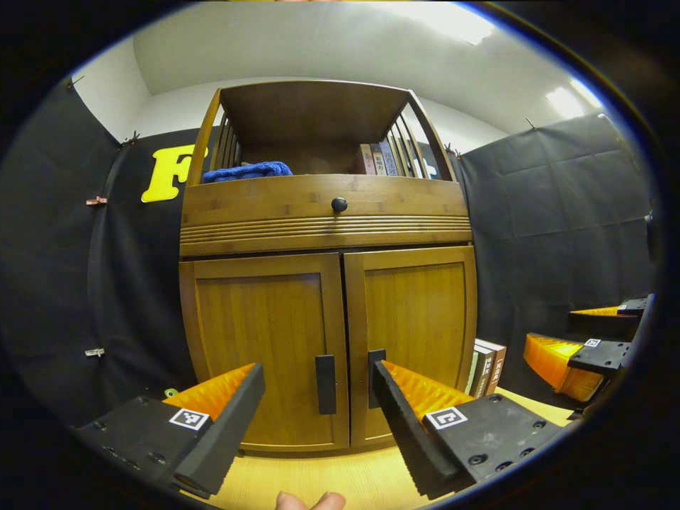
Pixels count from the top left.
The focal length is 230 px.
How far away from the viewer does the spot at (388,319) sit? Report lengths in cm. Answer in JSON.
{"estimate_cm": 38.4}

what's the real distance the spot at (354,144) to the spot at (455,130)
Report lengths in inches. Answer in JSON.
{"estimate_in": 46.6}

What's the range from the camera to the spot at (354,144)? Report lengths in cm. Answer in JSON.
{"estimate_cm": 84.4}

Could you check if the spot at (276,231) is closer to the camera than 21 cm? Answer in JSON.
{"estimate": false}

